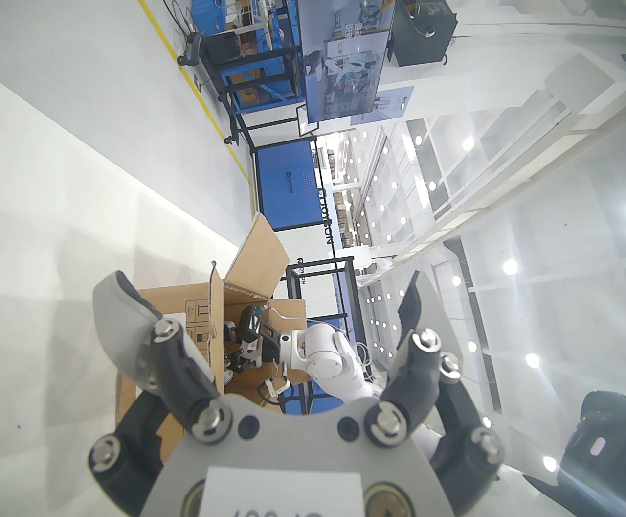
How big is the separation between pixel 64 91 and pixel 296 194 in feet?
9.587

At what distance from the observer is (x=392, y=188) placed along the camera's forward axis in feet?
19.812

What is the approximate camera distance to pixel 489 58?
2.946m

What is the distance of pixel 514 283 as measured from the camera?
4.186 m

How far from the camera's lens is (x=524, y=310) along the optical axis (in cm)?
405.3

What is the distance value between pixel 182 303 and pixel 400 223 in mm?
6498

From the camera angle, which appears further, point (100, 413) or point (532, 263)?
point (532, 263)

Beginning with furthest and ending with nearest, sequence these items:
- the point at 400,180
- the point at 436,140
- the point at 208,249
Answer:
the point at 400,180 > the point at 436,140 > the point at 208,249

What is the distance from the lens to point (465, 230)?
4.936 m

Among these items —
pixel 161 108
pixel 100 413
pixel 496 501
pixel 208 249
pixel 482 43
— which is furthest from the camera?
pixel 482 43

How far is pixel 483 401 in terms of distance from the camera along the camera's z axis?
4.532 m

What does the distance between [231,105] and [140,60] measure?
1414mm

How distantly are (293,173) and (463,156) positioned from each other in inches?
138.47

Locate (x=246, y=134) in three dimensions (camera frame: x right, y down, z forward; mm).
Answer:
(-789, -1924, 3476)

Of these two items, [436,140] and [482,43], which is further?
[436,140]

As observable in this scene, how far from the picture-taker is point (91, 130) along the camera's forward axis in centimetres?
98.2

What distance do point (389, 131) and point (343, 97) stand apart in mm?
3192

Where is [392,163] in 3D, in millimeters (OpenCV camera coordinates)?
(2370, -2508, 5879)

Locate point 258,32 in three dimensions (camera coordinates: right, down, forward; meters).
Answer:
(-0.408, -2.306, 2.215)

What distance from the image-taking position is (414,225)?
5.689 metres

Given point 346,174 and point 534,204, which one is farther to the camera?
point 346,174

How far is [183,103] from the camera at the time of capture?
185.3 cm

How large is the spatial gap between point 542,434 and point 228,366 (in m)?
6.198
